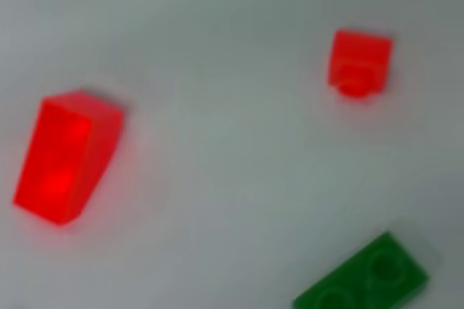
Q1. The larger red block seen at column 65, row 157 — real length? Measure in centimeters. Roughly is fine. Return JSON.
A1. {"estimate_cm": 4}

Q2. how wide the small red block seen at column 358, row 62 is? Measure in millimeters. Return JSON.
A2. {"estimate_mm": 16}

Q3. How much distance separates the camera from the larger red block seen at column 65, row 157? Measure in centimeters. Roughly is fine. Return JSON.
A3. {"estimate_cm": 21}

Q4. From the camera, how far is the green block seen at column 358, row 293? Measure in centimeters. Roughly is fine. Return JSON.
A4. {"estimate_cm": 20}

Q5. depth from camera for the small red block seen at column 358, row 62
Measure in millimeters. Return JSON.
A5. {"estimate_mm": 219}

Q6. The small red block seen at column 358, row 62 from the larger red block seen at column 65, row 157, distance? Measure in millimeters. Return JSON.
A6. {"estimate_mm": 82}

